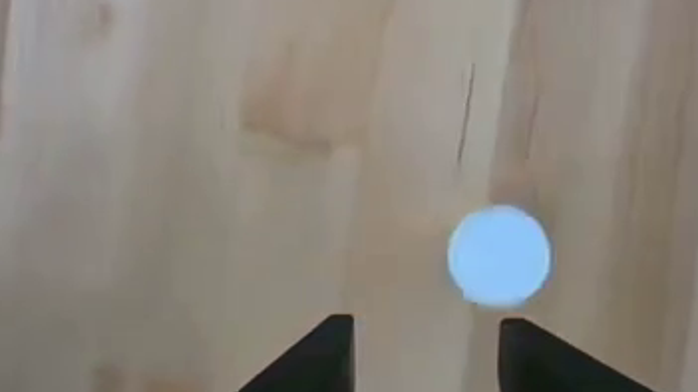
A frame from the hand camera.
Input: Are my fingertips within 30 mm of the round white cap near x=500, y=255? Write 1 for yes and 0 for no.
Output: 0
